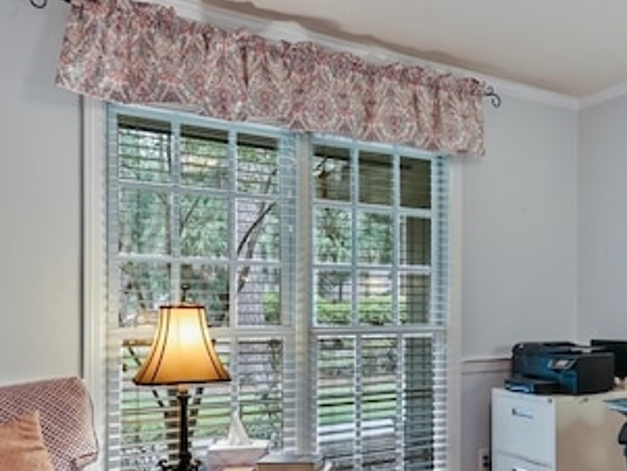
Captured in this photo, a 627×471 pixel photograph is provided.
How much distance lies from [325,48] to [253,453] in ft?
6.06

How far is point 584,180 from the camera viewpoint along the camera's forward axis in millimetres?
3748

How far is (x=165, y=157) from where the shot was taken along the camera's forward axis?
9.49 ft

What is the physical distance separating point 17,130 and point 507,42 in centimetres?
213

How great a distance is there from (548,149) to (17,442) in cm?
304

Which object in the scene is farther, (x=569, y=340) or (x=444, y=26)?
(x=569, y=340)

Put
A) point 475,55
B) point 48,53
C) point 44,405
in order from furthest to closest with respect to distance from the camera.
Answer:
1. point 475,55
2. point 48,53
3. point 44,405

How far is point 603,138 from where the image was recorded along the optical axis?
3.65m

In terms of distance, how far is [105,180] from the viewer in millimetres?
2768

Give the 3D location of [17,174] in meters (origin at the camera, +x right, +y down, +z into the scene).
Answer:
(-1.07, -0.21, 2.65)

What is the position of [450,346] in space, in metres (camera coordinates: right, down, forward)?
(0.73, 0.59, 3.31)

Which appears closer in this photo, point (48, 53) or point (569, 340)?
point (48, 53)

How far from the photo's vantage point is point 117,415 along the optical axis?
269cm

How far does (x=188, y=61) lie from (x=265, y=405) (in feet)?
4.93

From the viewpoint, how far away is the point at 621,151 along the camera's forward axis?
3.52m

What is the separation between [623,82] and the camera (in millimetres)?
3507

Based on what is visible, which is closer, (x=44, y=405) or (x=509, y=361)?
(x=44, y=405)

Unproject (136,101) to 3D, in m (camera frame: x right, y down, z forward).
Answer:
(-0.66, -0.51, 2.73)

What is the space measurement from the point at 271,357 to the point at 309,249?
0.54 meters

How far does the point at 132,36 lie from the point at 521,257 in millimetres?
2231

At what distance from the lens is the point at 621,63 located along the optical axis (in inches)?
129

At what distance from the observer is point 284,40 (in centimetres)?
306

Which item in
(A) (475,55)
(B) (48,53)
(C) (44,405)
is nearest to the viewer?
(C) (44,405)
